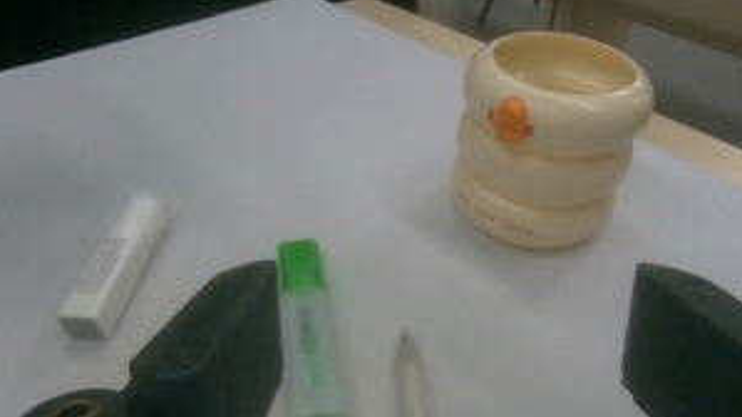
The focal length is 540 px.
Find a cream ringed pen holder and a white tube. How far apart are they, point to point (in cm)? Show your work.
Cream ringed pen holder: pixel (554, 135), depth ~ 26.6 cm
White tube: pixel (112, 264), depth ~ 27.1 cm
Offset across the image ~ 23.1 cm
Depth offset = 27.1 - 26.6 = 0.5 cm
Total distance = sqrt(offset across the image**2 + depth offset**2) = sqrt(23.1**2 + 0.5**2) = 23.1 cm
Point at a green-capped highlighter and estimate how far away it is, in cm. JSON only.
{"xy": [313, 333], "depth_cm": 25.4}
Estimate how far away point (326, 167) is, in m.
0.377
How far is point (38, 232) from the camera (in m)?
0.317
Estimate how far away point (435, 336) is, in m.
0.275
